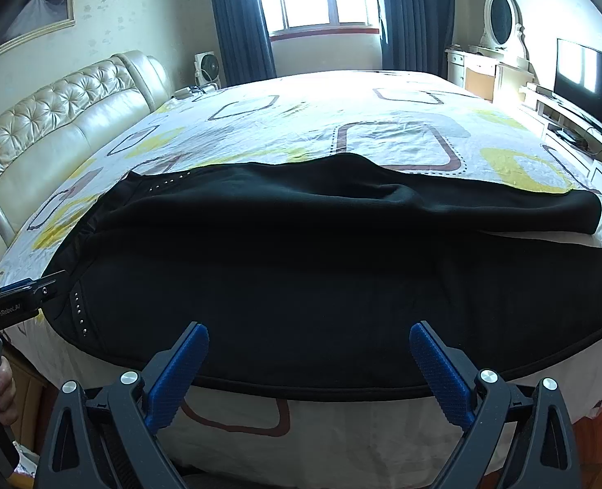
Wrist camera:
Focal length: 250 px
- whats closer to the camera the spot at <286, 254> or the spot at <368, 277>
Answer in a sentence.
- Comparing the spot at <286, 254> with the spot at <368, 277>, the nearer to the camera is the spot at <368, 277>.
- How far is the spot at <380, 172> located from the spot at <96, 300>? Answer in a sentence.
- The distance of the spot at <380, 172> from the spot at <96, 300> is about 15.1 inches.
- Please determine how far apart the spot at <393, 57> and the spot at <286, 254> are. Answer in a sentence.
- The distance from the spot at <393, 57> to the spot at <286, 254> is 122.9 inches.
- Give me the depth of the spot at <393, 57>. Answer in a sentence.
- Looking through the camera, the spot at <393, 57> is about 85.7 inches away.
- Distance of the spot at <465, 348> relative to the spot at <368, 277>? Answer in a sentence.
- The estimated distance from the spot at <465, 348> to the spot at <368, 277> is 3.9 inches.
